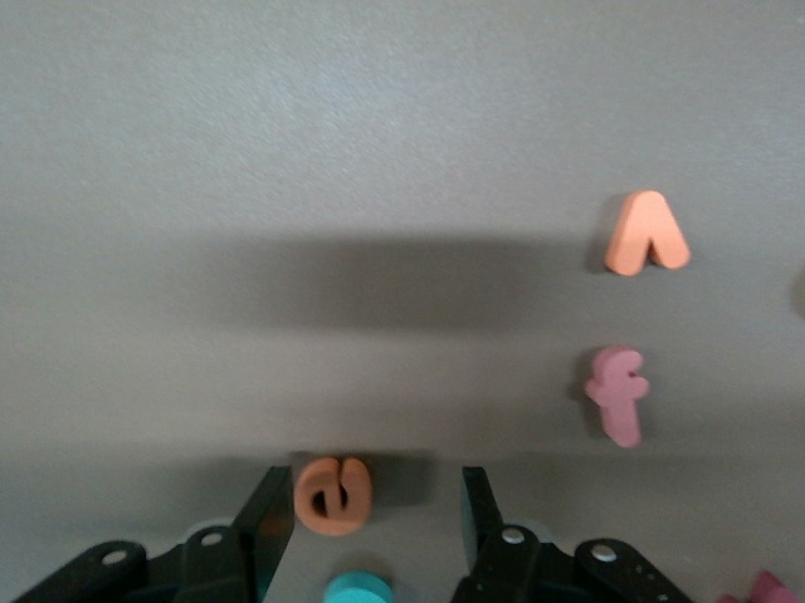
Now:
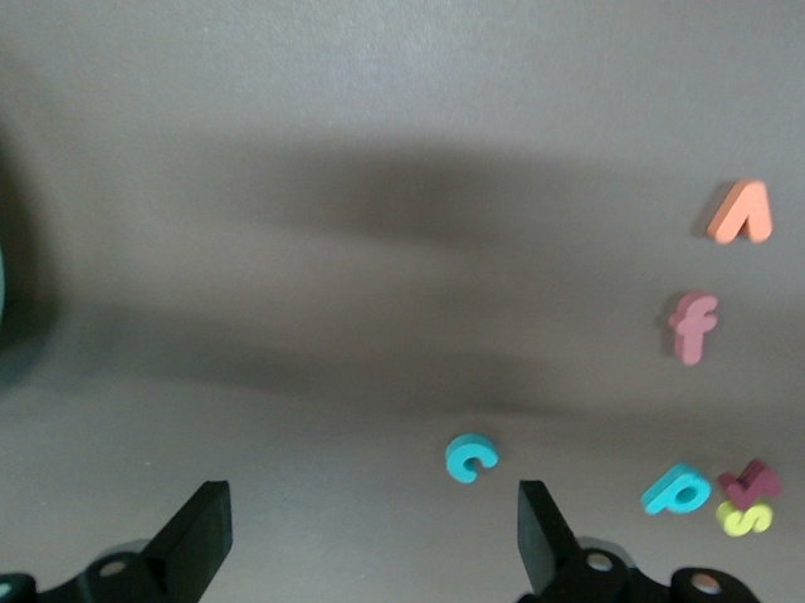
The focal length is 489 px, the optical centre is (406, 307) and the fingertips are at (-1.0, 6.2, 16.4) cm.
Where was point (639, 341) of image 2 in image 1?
[555, 420]
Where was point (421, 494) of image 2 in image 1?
out of view
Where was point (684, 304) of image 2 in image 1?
[600, 365]
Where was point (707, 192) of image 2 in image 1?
[594, 216]
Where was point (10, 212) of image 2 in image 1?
out of view
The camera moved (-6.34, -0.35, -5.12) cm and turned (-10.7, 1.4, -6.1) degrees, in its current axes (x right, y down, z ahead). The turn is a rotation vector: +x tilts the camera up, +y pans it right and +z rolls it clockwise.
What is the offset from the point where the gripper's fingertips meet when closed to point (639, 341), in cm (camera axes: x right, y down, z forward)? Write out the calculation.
Same point in image 1: (555, 420)
Lens distortion: small
Without the rotation = (555, 420) rotated by (10.7, -1.4, 6.1) degrees = (531, 340)
Parallax in x = 531 − 639 = -108 px
Pixels from centre = 531 − 406 = 125 px
Depth = (focal length × move right − pixels from centre × move ahead) / parallax = (489 × (-6.34) − 125 × (-5.12)) / (-108) = (-3100.26 − (-640)) / (-108) = -2460.26 / (-108) = 22.8 cm
Right of the camera = (x − centre x) × depth / focal length = (639 − 406) × 22.8 / 489 = 10.9 cm
Down from the camera = (y − centre y) × depth / focal length = (341 − 307) × 22.8 / 489 = 1.6 cm
Offset = (right, down, depth) − fingertips = (10.9, 1.6, 22.8) − (-1.0, 6.2, 16.4) = (11.9, -4.6, 6.4) cm
Would closing now pinch that exact spot? no
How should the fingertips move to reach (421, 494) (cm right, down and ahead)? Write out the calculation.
Same point in image 1: out of view, so can't triangulate
Depth by eye ≈ 25.5 cm
Right of the camera = (x − centre x) × depth / focal length = (421 − 406) × 25.5 / 489 = 0.8 cm
Down from the camera = (y − centre y) × depth / focal length = (494 − 307) × 25.5 / 489 = 9.8 cm
Offset = (right, down, depth) − fingertips = (0.8, 9.8, 25.5) − (-1.0, 6.2, 16.4) = (1.8, 3.6, 9.1) cm
Would closing now pinch that exact spot? no
